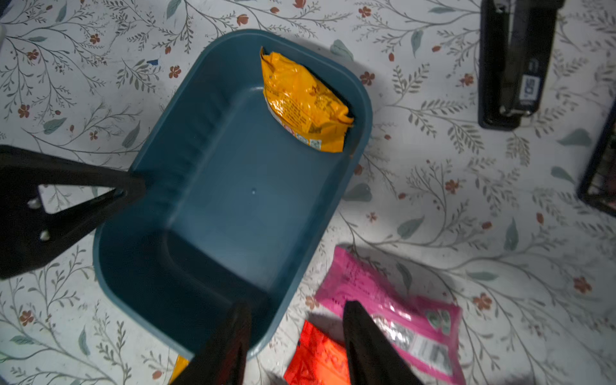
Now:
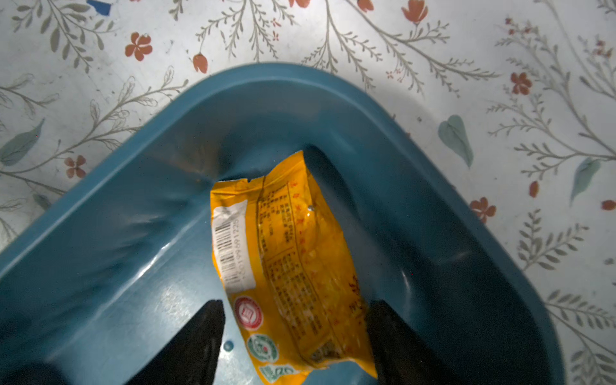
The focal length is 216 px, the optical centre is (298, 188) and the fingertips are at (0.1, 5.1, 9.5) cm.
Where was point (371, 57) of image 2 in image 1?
[285, 31]
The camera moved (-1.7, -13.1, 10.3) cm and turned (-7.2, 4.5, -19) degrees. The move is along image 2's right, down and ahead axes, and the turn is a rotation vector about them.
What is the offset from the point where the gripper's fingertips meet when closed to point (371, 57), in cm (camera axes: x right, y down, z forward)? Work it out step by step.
Same point in image 1: (285, 31)
Lens distortion: small, but non-square pixels can throw off triangulation
Depth ≈ 13.6 cm
Right of the camera ≈ 4.6 cm
Down from the camera ≈ -7.7 cm
From the fingertips = (right, down, depth) - fingertips = (4.6, -7.7, 13.6) - (0.1, 5.1, 9.5) = (4.5, -12.8, 4.1) cm
Between the fingers? no
